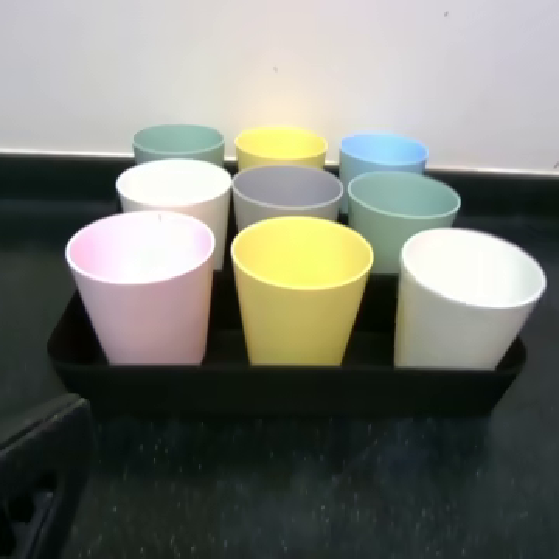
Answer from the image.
1. Distance of the black tray at column 284, row 382 from the gripper fingertips? A rough figure will do. Use a full sentence.
From the fingertips, the distance to the black tray at column 284, row 382 comes to 17 cm.
